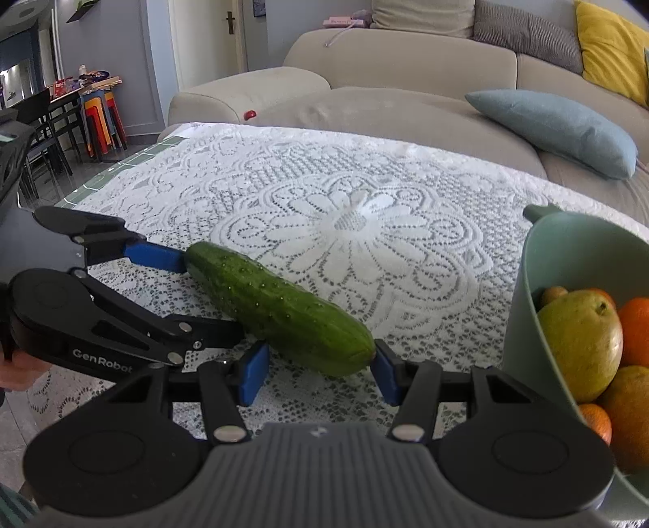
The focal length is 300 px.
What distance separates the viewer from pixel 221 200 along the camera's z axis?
333 millimetres

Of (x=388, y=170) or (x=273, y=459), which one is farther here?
(x=388, y=170)

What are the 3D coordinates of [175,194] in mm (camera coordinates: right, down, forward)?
(-187, -102, 355)

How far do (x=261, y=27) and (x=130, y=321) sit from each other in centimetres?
301.2

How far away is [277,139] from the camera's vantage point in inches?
19.26

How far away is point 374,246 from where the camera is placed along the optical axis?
255mm

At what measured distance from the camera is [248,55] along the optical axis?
2341mm

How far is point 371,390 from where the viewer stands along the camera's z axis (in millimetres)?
160

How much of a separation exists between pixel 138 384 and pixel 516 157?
0.646m

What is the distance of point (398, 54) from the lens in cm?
94.1

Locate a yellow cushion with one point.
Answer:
(612,44)

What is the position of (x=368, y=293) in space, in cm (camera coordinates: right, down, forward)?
(3.5, 1.4, 21.6)

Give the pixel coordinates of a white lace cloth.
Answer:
[365, 227]

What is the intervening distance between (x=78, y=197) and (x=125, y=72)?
2.311 m

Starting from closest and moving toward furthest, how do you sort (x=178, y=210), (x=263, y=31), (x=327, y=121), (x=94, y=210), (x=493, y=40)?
(x=178, y=210), (x=94, y=210), (x=327, y=121), (x=493, y=40), (x=263, y=31)

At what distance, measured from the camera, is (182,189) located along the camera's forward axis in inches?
14.29

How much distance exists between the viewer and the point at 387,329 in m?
0.192

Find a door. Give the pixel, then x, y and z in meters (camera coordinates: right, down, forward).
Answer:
(231, 36), at (-0.846, -2.257, 2.161)

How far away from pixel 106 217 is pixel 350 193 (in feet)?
0.812

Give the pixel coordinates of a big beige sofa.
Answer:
(405, 77)

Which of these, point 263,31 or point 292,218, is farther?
point 263,31
